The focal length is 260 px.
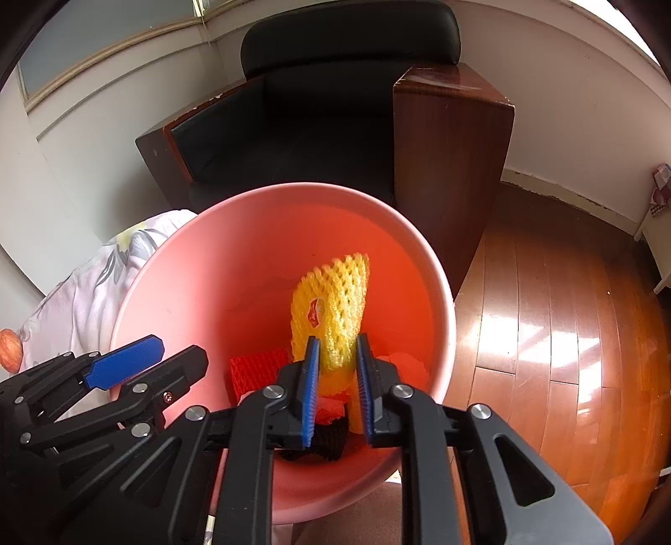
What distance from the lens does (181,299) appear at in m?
0.20

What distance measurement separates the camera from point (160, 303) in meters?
0.18

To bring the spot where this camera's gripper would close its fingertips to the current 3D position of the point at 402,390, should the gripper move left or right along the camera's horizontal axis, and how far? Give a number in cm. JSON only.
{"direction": "right", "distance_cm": 2.1}

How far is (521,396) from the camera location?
1.545 ft

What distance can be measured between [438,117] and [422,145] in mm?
55

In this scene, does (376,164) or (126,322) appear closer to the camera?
(126,322)

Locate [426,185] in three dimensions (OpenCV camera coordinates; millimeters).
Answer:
(150, -150, 392)

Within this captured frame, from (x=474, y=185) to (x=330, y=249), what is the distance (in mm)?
288

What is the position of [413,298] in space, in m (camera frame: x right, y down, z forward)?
(0.047, 0.013, 0.151)

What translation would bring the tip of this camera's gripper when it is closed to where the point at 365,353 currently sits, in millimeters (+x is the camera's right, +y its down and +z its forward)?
(11, -5, -27)

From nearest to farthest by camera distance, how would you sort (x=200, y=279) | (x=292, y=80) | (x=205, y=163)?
(x=200, y=279) < (x=205, y=163) < (x=292, y=80)

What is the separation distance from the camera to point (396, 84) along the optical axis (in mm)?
283

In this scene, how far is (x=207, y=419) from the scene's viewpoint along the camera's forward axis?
63mm

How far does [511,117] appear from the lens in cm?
24.0

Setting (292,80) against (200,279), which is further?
(292,80)

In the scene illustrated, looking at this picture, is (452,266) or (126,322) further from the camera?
(452,266)

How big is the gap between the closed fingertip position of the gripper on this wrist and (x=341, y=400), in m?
0.12

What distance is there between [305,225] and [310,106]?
0.74 metres

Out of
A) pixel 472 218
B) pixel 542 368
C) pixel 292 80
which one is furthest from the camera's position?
pixel 292 80

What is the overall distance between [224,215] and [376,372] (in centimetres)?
17.6

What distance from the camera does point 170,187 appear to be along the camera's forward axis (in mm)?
626

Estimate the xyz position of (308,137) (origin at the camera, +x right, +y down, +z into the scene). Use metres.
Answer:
(-0.077, -0.383, 0.638)

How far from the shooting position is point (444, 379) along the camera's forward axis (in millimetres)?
91

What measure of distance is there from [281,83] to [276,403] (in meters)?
0.97

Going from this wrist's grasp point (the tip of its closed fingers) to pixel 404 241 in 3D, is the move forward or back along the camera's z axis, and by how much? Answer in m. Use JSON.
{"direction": "forward", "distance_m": 0.022}

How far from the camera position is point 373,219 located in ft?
0.56

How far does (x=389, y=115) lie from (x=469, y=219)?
18.52 inches
